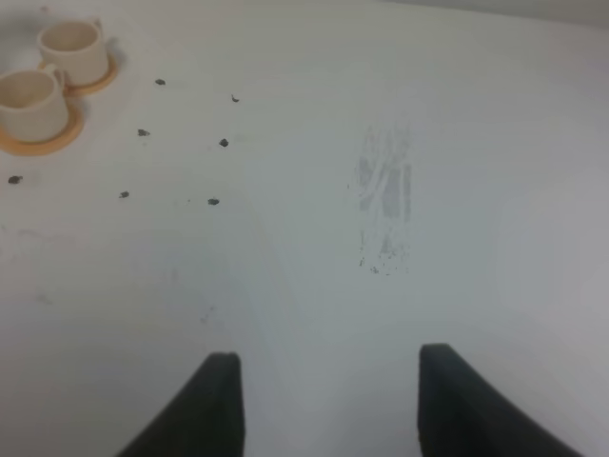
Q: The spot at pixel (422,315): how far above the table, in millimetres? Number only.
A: 0
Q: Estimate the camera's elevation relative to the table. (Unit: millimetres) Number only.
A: 344
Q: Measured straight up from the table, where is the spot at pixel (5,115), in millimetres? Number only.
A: 37
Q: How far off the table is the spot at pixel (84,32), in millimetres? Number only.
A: 35
